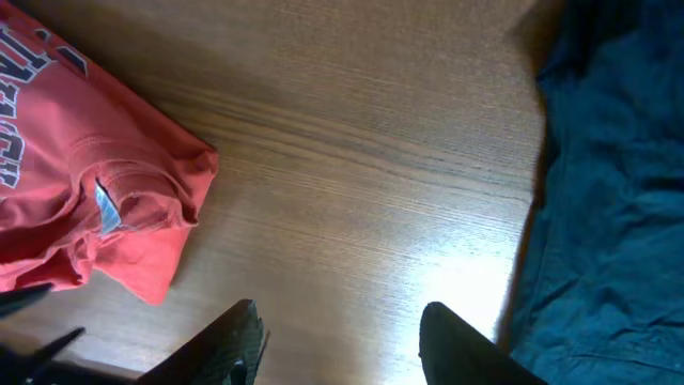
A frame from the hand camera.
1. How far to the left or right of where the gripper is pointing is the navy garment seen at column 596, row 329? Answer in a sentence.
To be in line with the navy garment seen at column 596, row 329, the fingertips should slide 21.7 cm to the right.
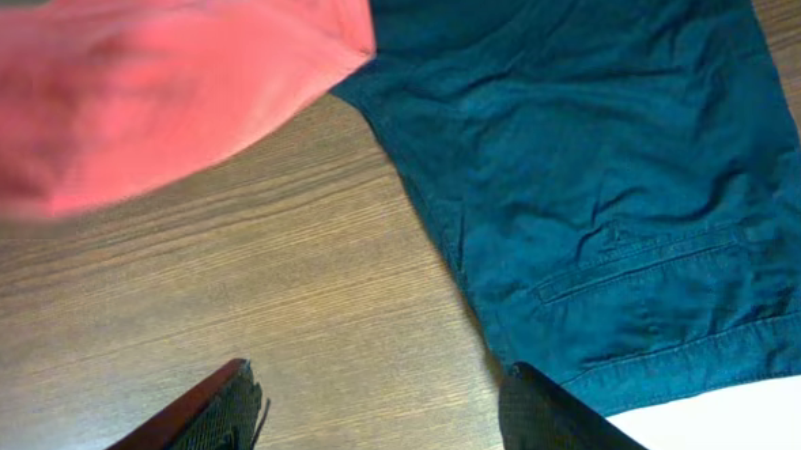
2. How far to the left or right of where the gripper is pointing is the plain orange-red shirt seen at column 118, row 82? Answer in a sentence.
To be in line with the plain orange-red shirt seen at column 118, row 82, the fingertips should slide 20.4 cm to the left.
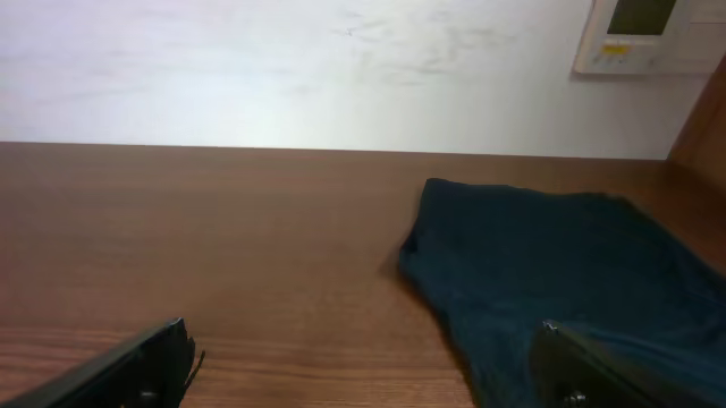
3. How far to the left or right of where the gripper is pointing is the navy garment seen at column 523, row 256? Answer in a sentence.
To be in line with the navy garment seen at column 523, row 256, the fingertips should slide 16.7 cm to the right.
